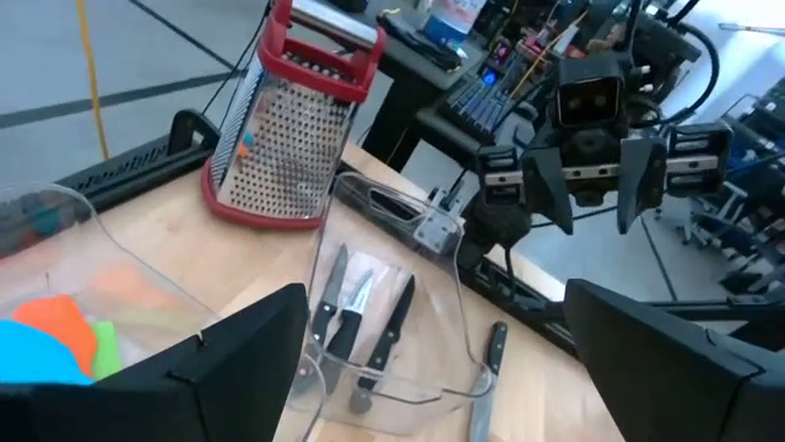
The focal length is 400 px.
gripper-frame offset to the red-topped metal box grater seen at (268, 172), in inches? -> 6.1in to the left, 1.6in down, 13.4in forward
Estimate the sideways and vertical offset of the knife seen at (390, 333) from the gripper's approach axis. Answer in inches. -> 0.7in to the left, 8.4in down
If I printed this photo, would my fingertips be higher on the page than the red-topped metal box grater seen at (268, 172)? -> No
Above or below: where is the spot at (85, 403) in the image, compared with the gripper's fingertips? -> Below
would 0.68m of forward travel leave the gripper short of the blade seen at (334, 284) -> No
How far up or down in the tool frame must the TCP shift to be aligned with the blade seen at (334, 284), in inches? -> 6.7in down
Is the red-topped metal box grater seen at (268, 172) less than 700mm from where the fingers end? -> Yes
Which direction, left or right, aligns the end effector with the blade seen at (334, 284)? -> Left
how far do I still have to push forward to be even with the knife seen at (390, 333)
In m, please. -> About 0.284m
